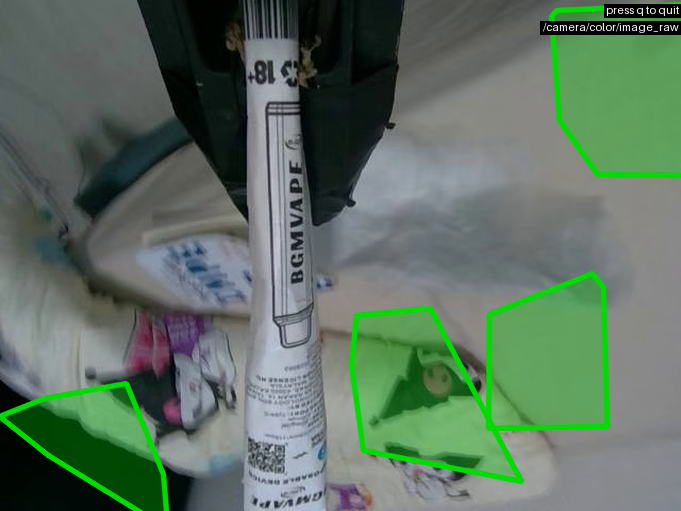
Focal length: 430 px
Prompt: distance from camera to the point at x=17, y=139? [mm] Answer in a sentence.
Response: I'd estimate 925 millimetres.

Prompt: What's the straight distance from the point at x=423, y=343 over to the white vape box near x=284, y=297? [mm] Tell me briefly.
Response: 598 millimetres

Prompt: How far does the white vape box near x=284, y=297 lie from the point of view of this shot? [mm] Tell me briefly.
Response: Close to 75 millimetres.

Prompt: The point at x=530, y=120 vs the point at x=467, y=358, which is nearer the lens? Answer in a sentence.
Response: The nearer one is the point at x=530, y=120.

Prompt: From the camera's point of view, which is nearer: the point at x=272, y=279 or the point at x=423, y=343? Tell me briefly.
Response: Should be the point at x=272, y=279.

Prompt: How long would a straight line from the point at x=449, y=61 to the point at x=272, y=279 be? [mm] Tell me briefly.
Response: 374 millimetres or so.

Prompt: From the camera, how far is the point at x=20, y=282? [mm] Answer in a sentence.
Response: The point at x=20, y=282 sits about 529 millimetres away.

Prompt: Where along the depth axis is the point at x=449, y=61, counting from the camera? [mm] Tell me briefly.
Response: Maybe 382 millimetres.

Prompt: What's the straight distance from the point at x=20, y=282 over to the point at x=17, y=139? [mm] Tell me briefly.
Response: 573 millimetres or so.

